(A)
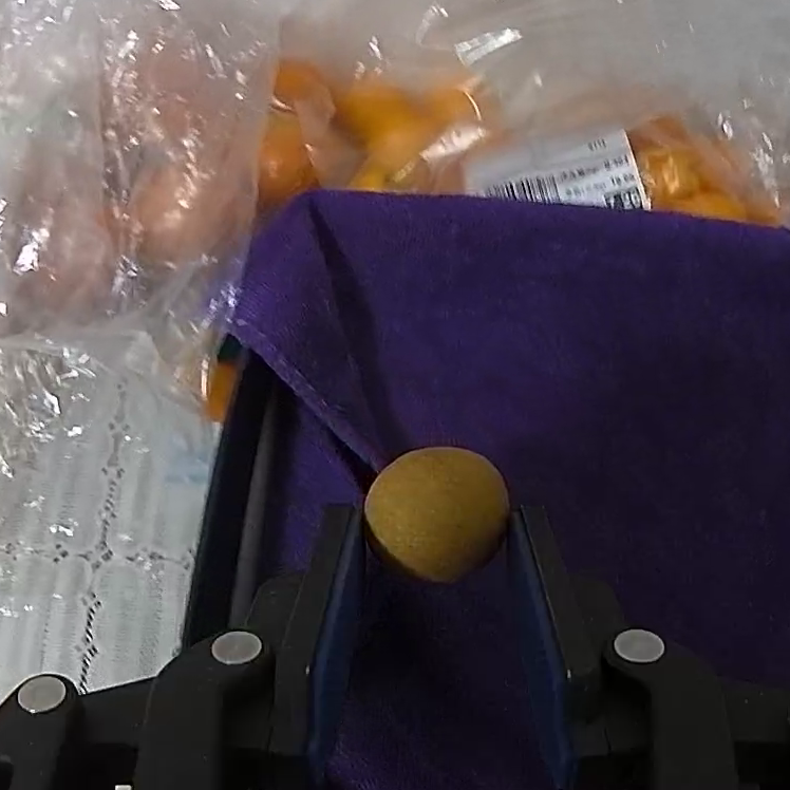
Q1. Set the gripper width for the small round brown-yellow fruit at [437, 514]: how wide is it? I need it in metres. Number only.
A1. 0.026

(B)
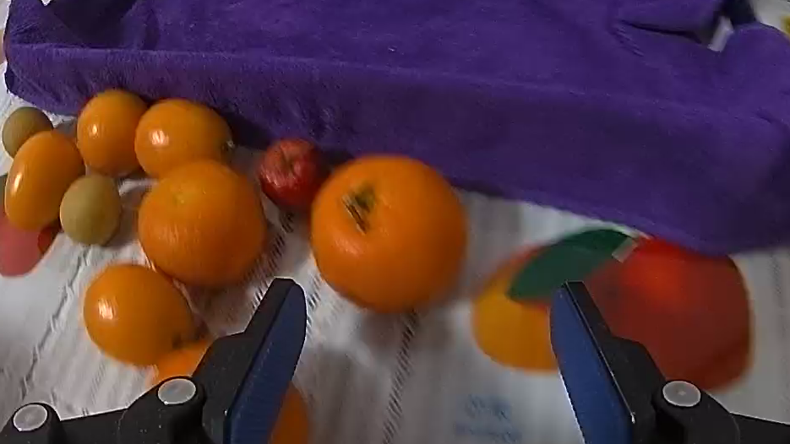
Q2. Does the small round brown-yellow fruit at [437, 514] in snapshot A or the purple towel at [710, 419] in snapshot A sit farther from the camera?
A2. purple towel

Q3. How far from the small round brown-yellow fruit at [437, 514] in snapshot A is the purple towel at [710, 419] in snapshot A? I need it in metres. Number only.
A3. 0.105

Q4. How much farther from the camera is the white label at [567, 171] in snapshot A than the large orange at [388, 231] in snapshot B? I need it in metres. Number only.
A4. 0.076

